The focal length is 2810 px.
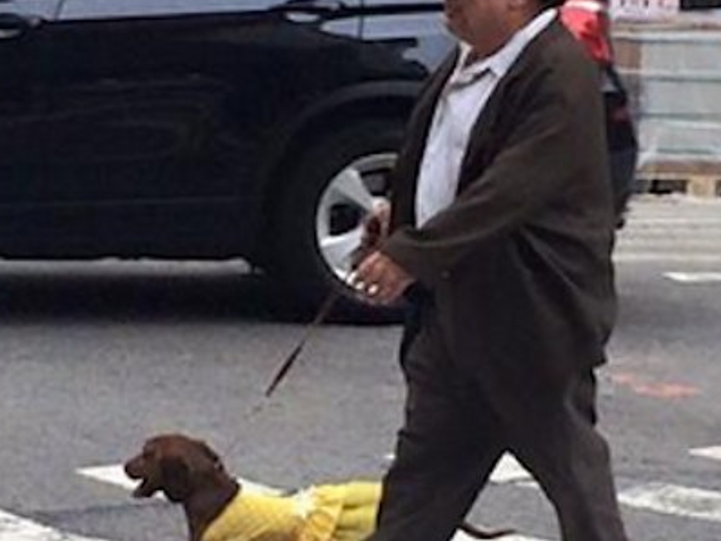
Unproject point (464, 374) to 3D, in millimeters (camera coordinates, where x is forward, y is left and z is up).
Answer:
(6042, -223, -225)

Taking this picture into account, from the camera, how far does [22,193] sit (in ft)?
33.8

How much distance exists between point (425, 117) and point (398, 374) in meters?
3.70

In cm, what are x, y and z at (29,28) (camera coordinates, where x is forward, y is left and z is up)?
(1022, 120, 88)

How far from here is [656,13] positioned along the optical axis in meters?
17.3

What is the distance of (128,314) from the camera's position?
35.9ft

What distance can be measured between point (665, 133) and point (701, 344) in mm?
6642

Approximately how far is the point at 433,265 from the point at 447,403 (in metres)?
0.44

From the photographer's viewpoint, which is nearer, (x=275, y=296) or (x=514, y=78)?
(x=514, y=78)

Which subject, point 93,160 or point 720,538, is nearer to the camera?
point 720,538

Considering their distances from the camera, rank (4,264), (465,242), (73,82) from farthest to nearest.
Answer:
(4,264)
(73,82)
(465,242)

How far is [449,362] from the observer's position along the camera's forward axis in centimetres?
608

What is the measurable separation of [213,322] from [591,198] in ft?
16.3

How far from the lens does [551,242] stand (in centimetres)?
593

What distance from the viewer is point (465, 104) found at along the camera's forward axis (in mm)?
5998

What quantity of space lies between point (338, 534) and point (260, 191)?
4168 millimetres

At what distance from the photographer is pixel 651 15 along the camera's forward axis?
56.7 feet

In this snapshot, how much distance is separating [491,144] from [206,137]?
4.55 m

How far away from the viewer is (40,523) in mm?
7415

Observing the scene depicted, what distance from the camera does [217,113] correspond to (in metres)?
10.4

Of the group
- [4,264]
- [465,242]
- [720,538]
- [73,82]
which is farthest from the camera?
[4,264]

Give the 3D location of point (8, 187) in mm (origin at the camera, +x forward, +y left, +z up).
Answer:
(10271, 1291, 303)

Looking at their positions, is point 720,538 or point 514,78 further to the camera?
point 720,538
